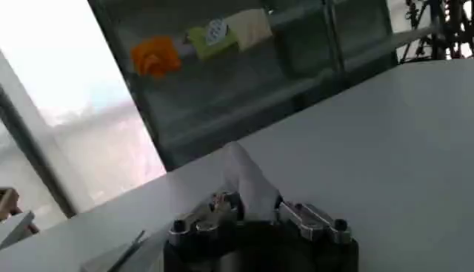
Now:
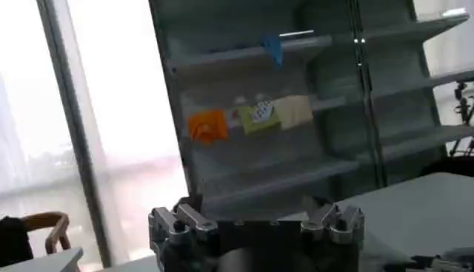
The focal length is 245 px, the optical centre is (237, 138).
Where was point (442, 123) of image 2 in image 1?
[394, 31]
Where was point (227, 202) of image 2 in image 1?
[193, 137]
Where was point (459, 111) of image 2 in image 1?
[409, 17]
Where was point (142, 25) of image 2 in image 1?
out of view
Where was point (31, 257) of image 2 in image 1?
out of view
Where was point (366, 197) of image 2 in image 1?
[339, 97]
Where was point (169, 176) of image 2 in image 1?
[126, 126]
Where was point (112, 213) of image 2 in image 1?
[71, 176]
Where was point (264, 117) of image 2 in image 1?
[219, 38]
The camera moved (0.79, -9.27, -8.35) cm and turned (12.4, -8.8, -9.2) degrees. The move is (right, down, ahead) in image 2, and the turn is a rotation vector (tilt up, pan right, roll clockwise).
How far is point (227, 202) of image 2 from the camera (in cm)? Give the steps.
Match in image 1: (193, 137)
Lens distortion: small
Corrected for the turn = (193, 137) rotated by (-12.4, 8.8, 9.2) degrees = (227, 186)
Shift in y = 186 - 202 = -16 px
Pixels from centre = 186 - 138 = 48 px
Depth = (focal length * move down - pixels from centre * move ahead) / shift = (245 * (-9.27) - 48 * (-8.35)) / (-16) = (-2271.15 - (-400.8)) / (-16) = -1870.35 / (-16) = 116.9 cm
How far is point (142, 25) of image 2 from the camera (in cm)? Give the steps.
Match in image 1: out of view, so can't triangulate
Depth by eye ≈ 164.2 cm
